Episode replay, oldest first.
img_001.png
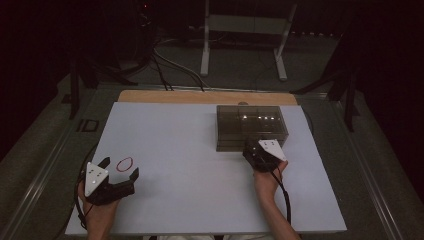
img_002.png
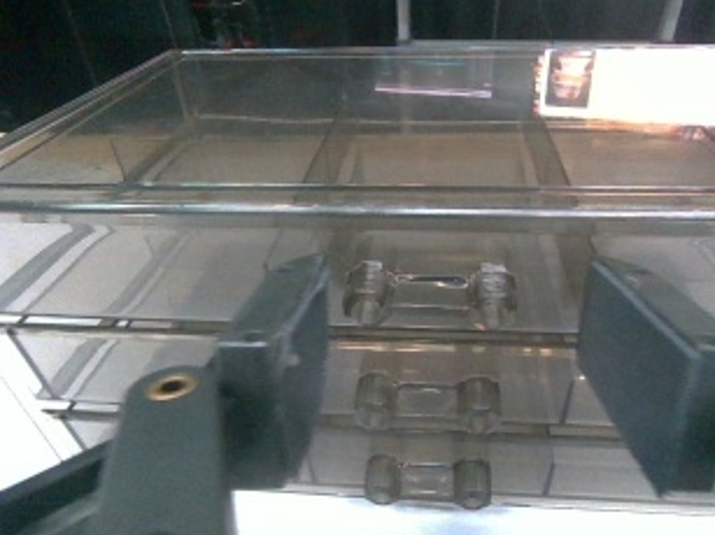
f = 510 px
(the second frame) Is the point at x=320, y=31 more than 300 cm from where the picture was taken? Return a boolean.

false

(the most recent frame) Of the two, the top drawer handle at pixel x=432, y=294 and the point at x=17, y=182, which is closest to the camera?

The top drawer handle at pixel x=432, y=294 is the nearer one.

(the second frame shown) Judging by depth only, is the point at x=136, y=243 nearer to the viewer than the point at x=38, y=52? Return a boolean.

true

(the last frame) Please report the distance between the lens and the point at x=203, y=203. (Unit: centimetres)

I'd say 9.1 cm.

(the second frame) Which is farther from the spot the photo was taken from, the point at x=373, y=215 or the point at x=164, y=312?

The point at x=164, y=312 is more distant.

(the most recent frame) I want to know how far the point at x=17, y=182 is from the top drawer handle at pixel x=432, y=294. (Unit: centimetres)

10.4 cm

